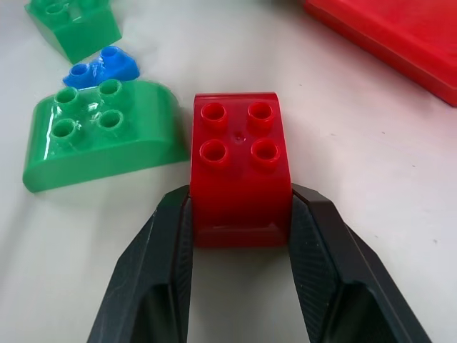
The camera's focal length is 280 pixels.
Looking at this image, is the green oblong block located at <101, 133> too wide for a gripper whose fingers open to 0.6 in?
yes
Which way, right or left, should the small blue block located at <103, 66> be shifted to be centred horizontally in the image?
right
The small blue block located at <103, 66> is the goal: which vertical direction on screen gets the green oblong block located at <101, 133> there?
up
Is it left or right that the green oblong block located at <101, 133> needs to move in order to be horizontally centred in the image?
right
